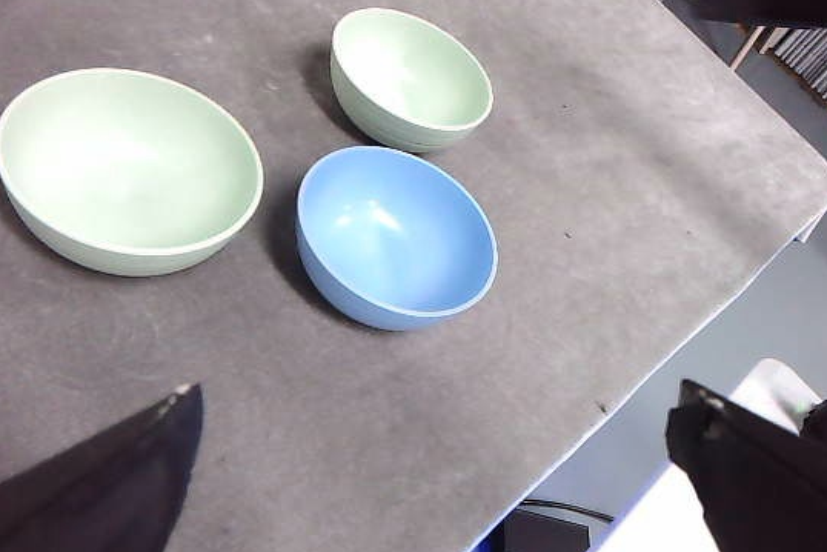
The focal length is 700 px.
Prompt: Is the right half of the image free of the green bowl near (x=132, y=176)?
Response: yes

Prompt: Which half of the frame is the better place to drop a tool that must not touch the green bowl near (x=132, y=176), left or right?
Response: right

